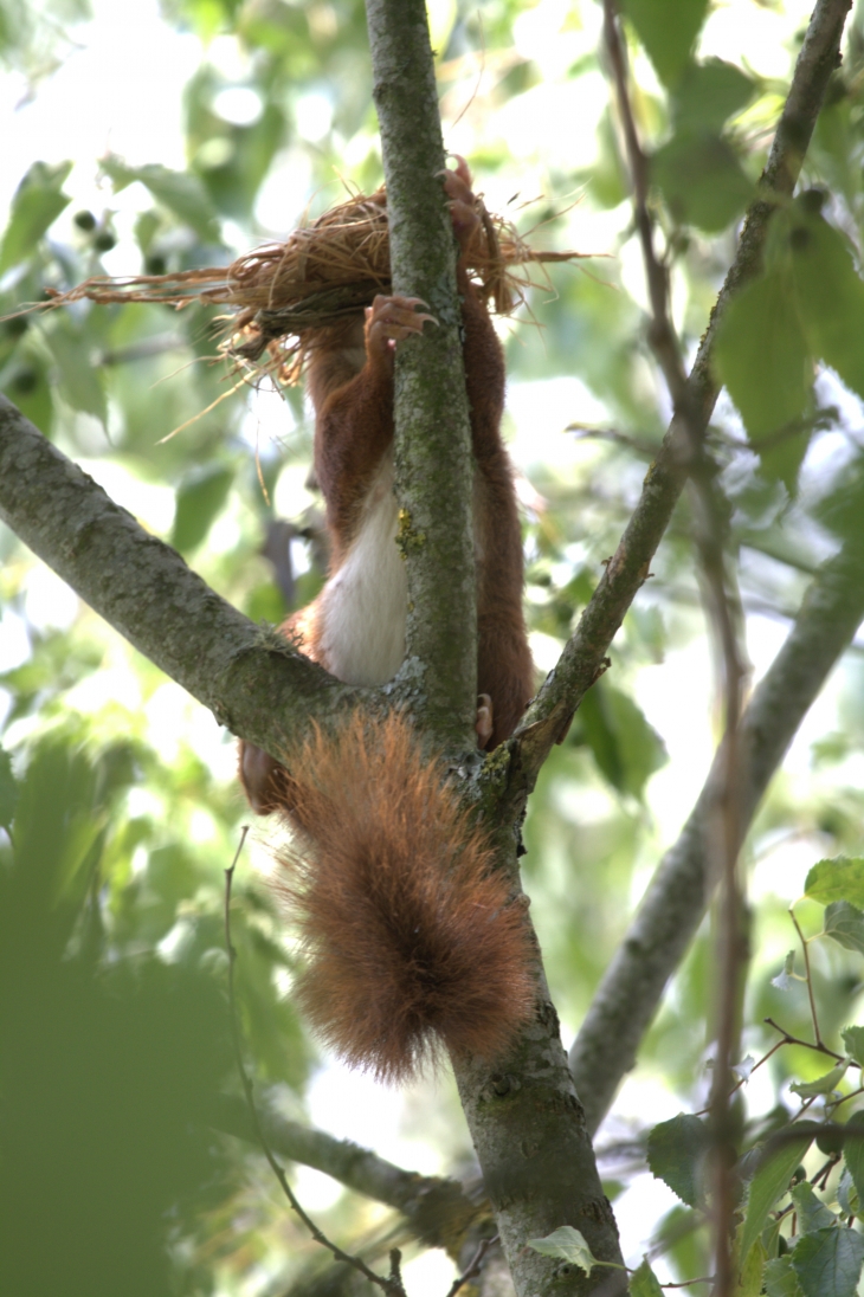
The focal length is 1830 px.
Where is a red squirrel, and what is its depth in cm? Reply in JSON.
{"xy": [376, 781], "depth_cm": 66.9}
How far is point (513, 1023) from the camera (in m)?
0.65
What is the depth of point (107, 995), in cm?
38.0
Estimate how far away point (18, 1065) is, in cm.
38.2
